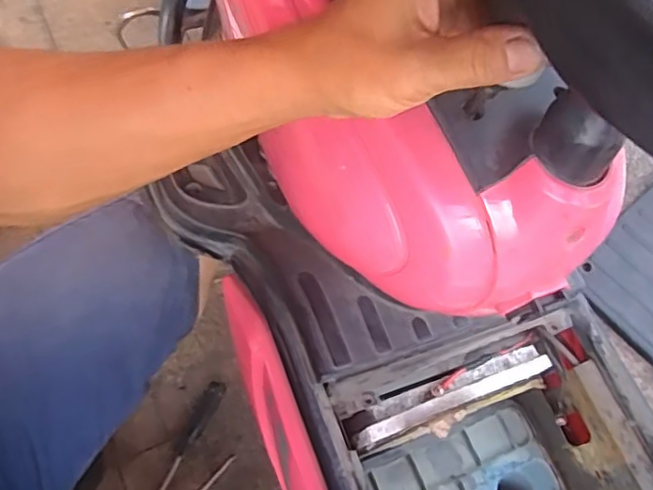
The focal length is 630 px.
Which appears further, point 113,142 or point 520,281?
point 520,281

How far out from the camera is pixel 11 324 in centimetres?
51.1

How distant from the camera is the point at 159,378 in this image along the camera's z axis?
79.8 centimetres

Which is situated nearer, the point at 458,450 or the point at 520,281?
the point at 520,281

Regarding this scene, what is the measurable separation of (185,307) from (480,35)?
1.329ft

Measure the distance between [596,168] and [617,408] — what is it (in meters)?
0.263

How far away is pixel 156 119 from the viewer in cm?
30.2

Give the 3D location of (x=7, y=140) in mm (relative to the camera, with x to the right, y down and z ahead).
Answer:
(-143, -47, 294)

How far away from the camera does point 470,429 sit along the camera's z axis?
56.7 cm

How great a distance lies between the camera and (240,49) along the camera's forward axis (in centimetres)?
29.7

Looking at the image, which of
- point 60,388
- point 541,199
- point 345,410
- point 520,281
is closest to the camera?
point 541,199

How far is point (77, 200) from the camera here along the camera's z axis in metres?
0.321

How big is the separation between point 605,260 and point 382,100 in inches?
24.41

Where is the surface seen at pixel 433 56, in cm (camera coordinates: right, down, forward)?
(4.6, -8.1, 26.8)

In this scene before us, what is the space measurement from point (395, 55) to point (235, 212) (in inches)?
11.57

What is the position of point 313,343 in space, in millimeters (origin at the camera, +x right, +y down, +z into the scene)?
(-8, 69, 442)

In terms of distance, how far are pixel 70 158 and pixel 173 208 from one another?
229 mm

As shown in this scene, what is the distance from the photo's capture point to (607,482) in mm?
512

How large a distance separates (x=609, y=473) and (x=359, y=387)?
23.6 cm

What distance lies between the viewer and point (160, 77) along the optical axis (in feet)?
0.976

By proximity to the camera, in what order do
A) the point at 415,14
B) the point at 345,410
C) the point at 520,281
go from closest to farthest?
the point at 415,14
the point at 520,281
the point at 345,410

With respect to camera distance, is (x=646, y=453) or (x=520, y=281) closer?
(x=520, y=281)

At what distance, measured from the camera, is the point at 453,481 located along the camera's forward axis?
1.772 feet
